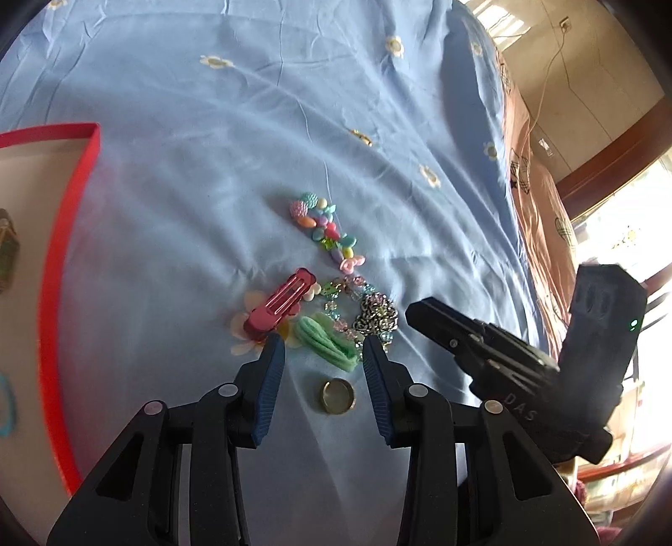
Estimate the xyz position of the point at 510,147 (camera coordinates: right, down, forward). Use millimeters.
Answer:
(725, -498, 717)

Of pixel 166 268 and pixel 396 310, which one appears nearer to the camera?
pixel 166 268

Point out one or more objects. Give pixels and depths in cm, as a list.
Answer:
- blue bedsheet (210, 126): 17.4 cm

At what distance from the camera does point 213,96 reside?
18.8 centimetres

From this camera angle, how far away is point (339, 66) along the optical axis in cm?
30.9

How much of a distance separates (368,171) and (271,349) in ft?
0.689

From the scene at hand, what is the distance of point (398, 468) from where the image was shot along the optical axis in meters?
0.133

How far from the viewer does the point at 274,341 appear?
0.110 meters

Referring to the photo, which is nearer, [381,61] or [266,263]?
[266,263]

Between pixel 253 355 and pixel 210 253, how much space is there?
0.066 m

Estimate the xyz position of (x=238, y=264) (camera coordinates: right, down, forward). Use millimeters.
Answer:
(-53, -7, 155)

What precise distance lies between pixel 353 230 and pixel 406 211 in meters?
0.081

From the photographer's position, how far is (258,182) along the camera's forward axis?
184 mm

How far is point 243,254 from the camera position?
0.522ft

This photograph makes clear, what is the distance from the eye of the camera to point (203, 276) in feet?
0.459

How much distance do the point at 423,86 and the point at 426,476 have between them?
1.954 feet

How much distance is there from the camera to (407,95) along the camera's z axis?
1.269ft

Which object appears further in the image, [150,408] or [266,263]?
[266,263]
